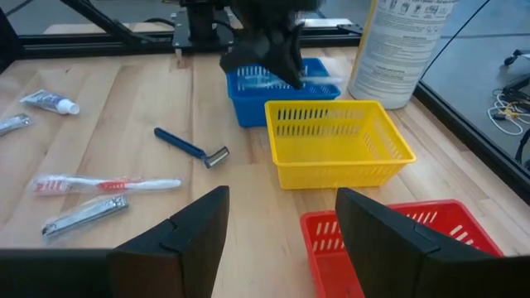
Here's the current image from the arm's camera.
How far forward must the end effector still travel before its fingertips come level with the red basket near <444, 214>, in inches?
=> That'd be 4.5 inches.
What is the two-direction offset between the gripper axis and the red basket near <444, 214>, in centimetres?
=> Shift 15.8 centimetres right and 8.6 centimetres down.
